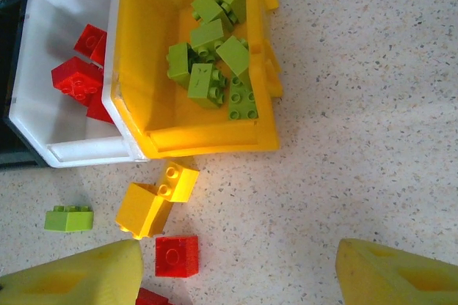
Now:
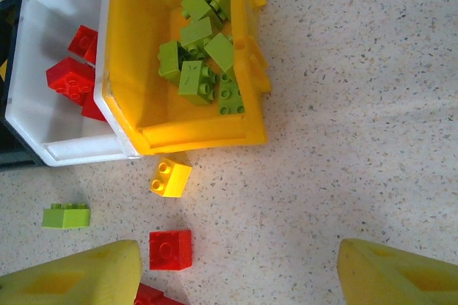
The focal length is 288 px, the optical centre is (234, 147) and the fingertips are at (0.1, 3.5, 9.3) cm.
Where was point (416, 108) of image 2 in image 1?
[432, 117]
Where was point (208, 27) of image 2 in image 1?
[220, 29]
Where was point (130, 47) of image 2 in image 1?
[139, 48]
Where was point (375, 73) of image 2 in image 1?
[389, 81]
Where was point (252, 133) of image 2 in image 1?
[265, 139]
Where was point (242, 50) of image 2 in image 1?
[258, 55]
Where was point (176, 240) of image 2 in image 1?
[183, 246]
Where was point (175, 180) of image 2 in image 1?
[183, 185]
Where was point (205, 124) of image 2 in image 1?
[216, 128]
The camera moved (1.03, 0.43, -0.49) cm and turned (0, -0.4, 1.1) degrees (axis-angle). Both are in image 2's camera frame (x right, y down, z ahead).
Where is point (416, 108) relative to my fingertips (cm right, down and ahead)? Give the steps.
In image 1: (432, 117)
Lens distortion: small
Without the rotation = (432, 117) rotated by (0, 0.4, -1.1) degrees = (434, 113)
Disparity in x = 434 - 416 = 18 px
Pixels from centre = 434 - 234 = 200 px
Depth = (focal length * move right - pixels from centre * move ahead) / disparity = (288 * 1.03 - 200 * (-0.49)) / 18 = (296.64 - (-98)) / 18 = 394.64 / 18 = 21.9 cm
Right of the camera ~ 14.0 cm
Down from the camera ~ -3.0 cm
From the fingertips = (right, down, depth) - fingertips = (14.0, -3.0, 21.9) - (0.1, 3.5, 9.3) = (13.9, -6.5, 12.6) cm
Between the fingers? no
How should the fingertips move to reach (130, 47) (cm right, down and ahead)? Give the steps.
In image 1: (139, 48)
Lens distortion: small
Without the rotation = (139, 48) rotated by (0, 0.4, -1.1) degrees = (139, 50)
Disparity in x = 139 - 130 = 9 px, too small to triangulate
Estimated depth ~ 24.8 cm
Right of the camera = (x - centre x) * depth / focal length = (130 - 234) * 24.8 / 288 = -9.0 cm
Down from the camera = (y - centre y) * depth / focal length = (47 - 147) * 24.8 / 288 = -8.6 cm
From the fingertips = (right, down, depth) - fingertips = (-9.0, -8.6, 24.8) - (0.1, 3.5, 9.3) = (-9.1, -12.1, 15.5) cm
Between the fingers? no
